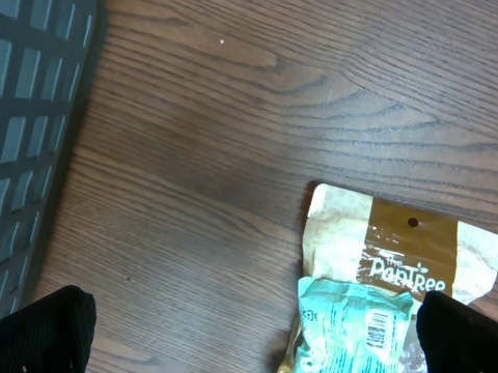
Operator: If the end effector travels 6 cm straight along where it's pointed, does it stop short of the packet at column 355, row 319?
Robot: Yes.
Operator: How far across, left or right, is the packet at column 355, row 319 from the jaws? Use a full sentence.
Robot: In the left-right direction, the packet at column 355, row 319 is displaced from the claw by 7.3 cm to the right.
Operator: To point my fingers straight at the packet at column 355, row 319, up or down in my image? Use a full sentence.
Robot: Pointing the TCP at the packet at column 355, row 319 means moving it in the image down.
